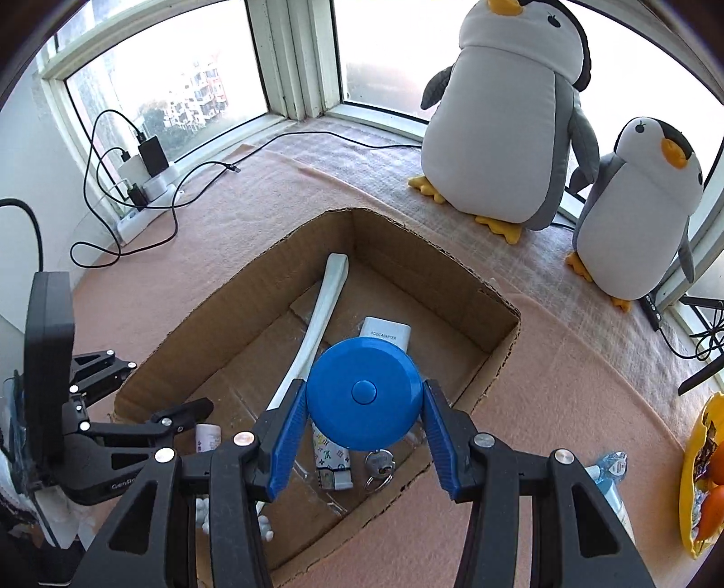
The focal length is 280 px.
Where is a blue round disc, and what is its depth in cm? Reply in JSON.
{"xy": [363, 386], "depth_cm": 10.8}
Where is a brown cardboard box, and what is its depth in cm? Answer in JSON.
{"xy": [235, 348], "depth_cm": 21.4}
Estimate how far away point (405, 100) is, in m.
0.38
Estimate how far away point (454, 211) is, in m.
0.30
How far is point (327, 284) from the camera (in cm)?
21.8
